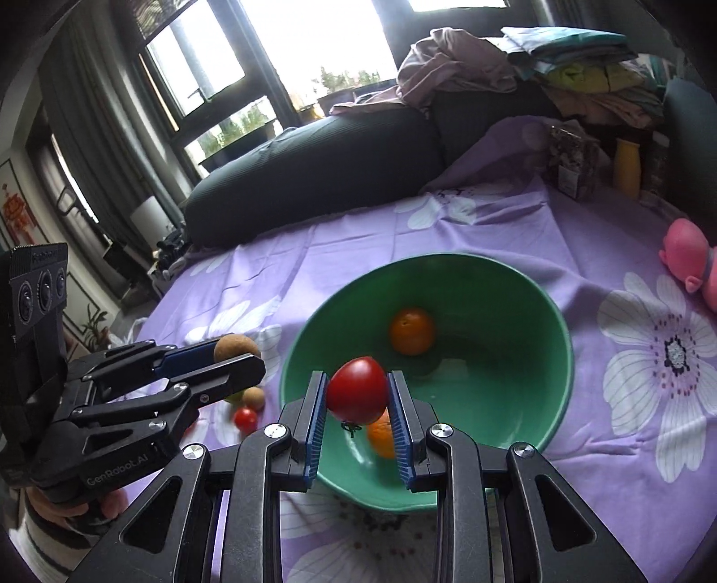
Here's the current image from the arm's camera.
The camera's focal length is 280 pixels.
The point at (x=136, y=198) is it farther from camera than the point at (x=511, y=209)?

Yes.

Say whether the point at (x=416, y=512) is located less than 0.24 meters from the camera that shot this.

Yes.

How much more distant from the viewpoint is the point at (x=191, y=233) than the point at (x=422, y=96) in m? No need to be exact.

About 0.30 meters.

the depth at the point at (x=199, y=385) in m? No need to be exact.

About 0.11 meters.

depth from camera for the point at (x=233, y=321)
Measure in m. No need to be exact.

About 0.37 meters.

